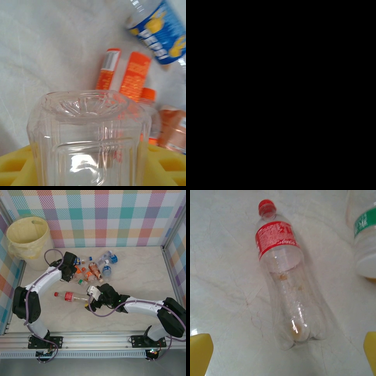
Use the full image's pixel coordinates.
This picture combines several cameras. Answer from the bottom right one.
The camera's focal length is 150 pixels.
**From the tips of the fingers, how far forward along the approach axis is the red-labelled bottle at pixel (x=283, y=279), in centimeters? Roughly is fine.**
11 centimeters

